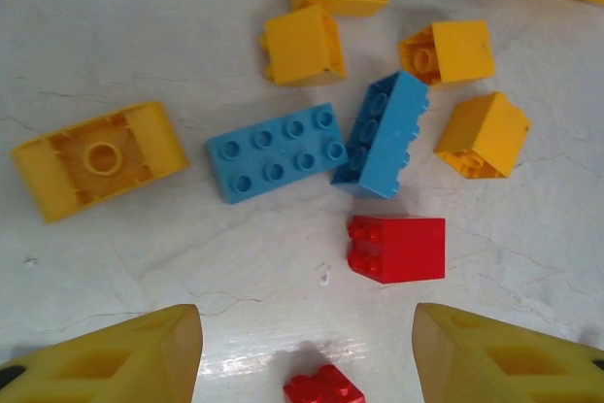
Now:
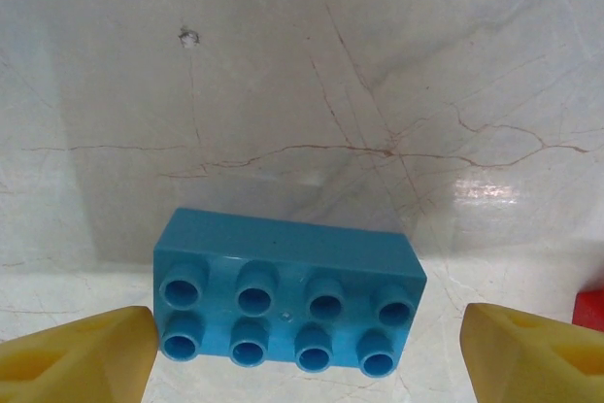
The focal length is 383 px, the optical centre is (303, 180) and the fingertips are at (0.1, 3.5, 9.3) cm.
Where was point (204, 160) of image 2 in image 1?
[32, 331]
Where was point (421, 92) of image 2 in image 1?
[166, 279]
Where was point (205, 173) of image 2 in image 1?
[32, 340]
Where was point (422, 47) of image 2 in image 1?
[164, 257]
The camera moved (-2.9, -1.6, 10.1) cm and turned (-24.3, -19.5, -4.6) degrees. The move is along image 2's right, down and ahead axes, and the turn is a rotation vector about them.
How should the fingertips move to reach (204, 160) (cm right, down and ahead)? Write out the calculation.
Match in image 1: (32, 331)
Lens distortion: small, but the parallax is too slight for a reliable depth
Depth ≈ 9.6 cm
Right of the camera = (x − centre x) × depth / focal length = (204 − 303) × 9.6 / 383 = -2.5 cm
Down from the camera = (y − centre y) × depth / focal length = (160 − 180) × 9.6 / 383 = -0.5 cm
Offset = (right, down, depth) − fingertips = (-2.5, -0.5, 9.6) − (0.1, 3.5, 9.3) = (-2.6, -4.0, 0.3) cm
Would the fingertips close on that exact spot? no
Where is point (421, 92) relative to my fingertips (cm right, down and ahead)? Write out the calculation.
Match in image 1: (166, 279)
Lens distortion: small
Without the rotation = (166, 279) rotated by (24.3, 19.5, 4.6) degrees = (304, 106)
Parallax in x = 304 − 421 = -117 px
Pixels from centre = 304 − 303 = 1 px
Depth = (focal length × move right − pixels from centre × move ahead) / parallax = (383 × (-2.9) − 1 × 10.1) / (-117) = (-1110.7 − 10.1) / (-117) = -1120.8 / (-117) = 9.6 cm
Right of the camera = (x − centre x) × depth / focal length = (421 − 303) × 9.6 / 383 = 3.0 cm
Down from the camera = (y − centre y) × depth / focal length = (92 − 180) × 9.6 / 383 = -2.2 cm
Offset = (right, down, depth) − fingertips = (3.0, -2.2, 9.6) − (0.1, 3.5, 9.3) = (2.9, -5.7, 0.3) cm
Would the fingertips close on that exact spot? no
